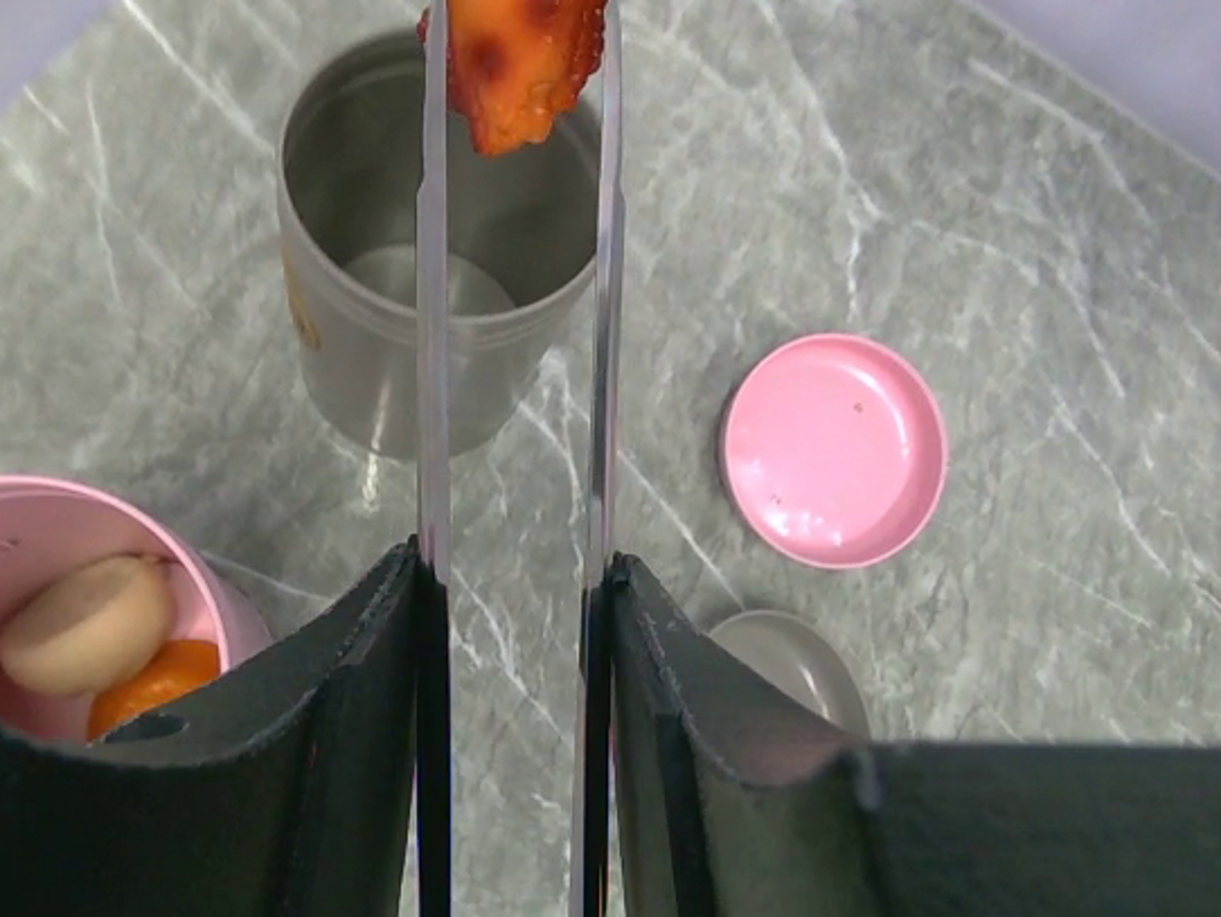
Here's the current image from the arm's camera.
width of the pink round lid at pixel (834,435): 111 millimetres
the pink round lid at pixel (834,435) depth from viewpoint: 443 millimetres
